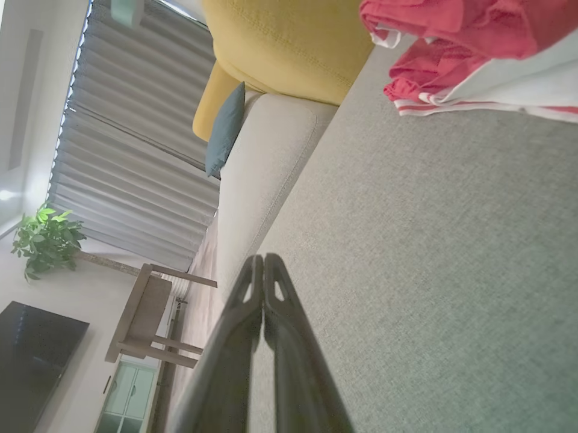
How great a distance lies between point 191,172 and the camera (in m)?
3.786

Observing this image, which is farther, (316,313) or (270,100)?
(270,100)

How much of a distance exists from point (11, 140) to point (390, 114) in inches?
164.18

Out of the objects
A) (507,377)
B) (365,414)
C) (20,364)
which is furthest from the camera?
(20,364)

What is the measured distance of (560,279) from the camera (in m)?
0.128

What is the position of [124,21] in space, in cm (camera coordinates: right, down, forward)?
(-150.6, -180.3, 268.4)

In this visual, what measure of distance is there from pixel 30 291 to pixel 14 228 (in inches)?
46.81

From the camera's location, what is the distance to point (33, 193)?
354.0cm

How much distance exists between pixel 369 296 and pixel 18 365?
307.8cm

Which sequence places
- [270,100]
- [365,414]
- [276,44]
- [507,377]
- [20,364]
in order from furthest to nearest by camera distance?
[20,364], [270,100], [276,44], [365,414], [507,377]

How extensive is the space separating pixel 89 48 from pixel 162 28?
2.742 feet

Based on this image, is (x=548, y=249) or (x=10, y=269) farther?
(x=10, y=269)

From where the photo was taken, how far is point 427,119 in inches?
9.14

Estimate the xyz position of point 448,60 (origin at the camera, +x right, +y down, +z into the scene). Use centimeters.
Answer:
(9.9, -9.7, 20.0)

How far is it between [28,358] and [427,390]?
3149mm

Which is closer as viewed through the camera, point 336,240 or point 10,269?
point 336,240

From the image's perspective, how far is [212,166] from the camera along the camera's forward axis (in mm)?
1824

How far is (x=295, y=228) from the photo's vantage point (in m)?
0.361

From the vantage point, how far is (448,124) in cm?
21.2

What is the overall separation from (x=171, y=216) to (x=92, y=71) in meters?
1.891

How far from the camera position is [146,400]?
2.092 metres

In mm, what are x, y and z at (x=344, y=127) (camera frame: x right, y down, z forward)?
(65, -105, 367)

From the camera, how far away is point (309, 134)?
25.19 inches
